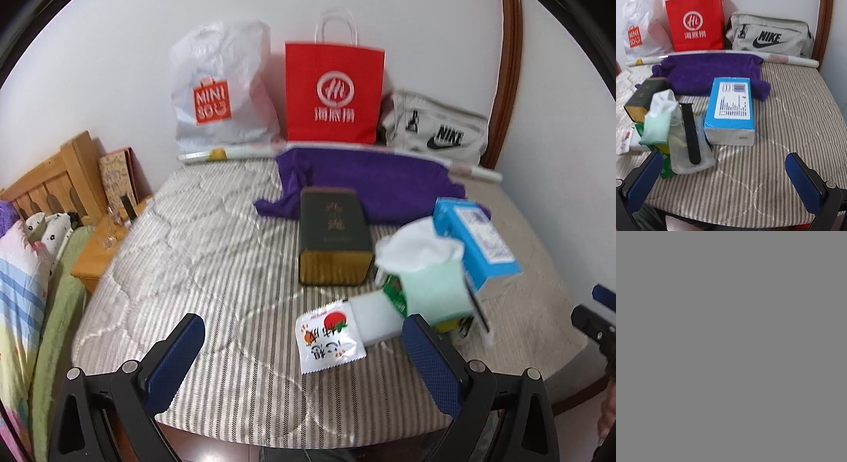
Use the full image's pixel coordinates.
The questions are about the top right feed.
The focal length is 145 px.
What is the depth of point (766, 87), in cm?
35.4
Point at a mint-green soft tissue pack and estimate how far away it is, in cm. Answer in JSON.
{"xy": [658, 123], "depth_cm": 24.2}
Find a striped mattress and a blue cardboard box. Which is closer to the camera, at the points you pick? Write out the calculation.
Striped mattress: pixel (803, 116), depth ≈ 33.2 cm
Blue cardboard box: pixel (733, 104), depth ≈ 28.2 cm
Depths: 28.2 < 33.2
Answer: blue cardboard box
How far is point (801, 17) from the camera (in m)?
0.53
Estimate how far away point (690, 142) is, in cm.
24.7
